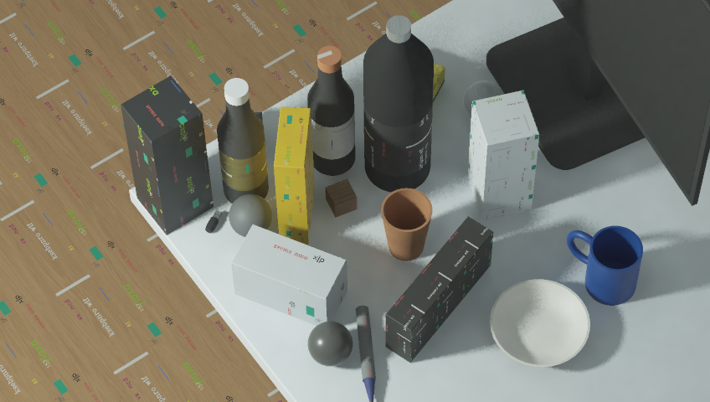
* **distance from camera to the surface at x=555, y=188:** 2.95 m.
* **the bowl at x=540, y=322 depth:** 2.83 m.
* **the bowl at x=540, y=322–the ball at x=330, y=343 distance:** 0.28 m.
